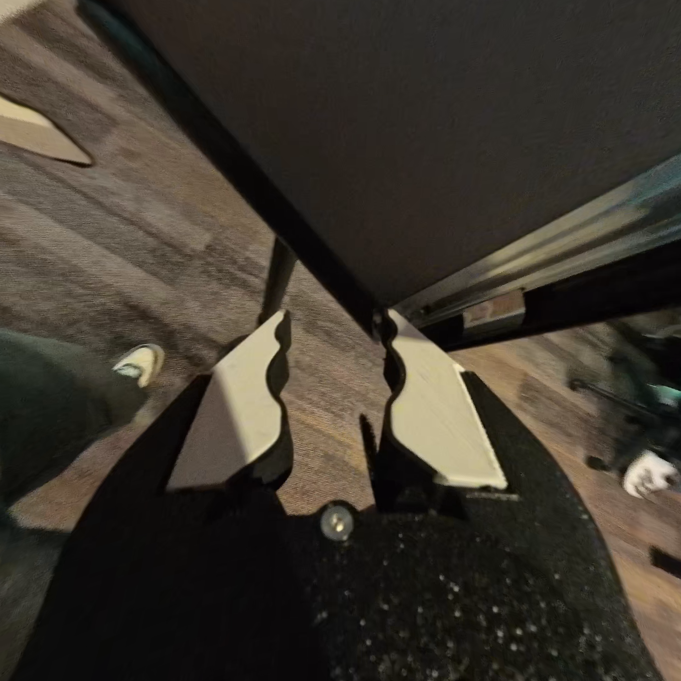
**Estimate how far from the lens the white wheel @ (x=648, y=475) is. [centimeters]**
131.3 cm

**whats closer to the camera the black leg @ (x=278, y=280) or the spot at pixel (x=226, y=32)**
The spot at pixel (x=226, y=32)

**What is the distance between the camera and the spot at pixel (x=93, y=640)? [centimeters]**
3.9 cm

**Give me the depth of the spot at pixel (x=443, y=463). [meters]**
0.065 m

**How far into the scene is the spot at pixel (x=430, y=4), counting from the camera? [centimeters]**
6.6 cm

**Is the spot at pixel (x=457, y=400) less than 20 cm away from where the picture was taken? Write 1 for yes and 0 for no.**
1

